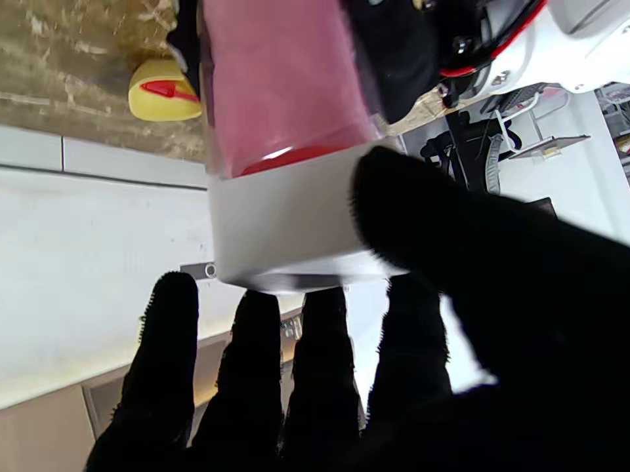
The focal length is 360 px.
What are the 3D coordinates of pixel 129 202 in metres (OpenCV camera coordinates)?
(-0.333, -0.060, 0.650)

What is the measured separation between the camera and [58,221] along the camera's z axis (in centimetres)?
55.7

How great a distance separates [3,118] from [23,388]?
347 mm

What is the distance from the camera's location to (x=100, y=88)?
0.429 m

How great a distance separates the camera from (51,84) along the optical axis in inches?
15.83

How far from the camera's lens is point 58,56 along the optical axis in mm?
364

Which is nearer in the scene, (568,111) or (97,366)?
(97,366)

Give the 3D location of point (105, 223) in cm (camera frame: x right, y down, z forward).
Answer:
(-35.4, -2.2, 61.2)

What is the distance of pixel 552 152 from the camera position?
2.184 m

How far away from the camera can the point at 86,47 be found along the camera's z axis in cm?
36.3

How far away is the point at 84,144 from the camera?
572mm

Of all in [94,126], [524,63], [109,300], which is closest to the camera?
[524,63]

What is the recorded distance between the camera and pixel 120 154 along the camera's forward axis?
0.627 m

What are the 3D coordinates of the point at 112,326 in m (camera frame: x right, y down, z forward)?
(-0.327, 0.146, 0.584)

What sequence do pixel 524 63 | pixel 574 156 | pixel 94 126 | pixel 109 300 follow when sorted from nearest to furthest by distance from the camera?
1. pixel 524 63
2. pixel 94 126
3. pixel 109 300
4. pixel 574 156

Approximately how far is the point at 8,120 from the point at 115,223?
21.7 centimetres

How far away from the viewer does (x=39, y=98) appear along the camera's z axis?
0.420 meters

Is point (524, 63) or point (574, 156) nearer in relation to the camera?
point (524, 63)

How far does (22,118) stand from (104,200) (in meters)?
0.191

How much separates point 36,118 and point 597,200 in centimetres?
262.7

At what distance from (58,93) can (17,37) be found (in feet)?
0.310

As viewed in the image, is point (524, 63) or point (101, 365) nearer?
point (524, 63)

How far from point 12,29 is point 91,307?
394mm
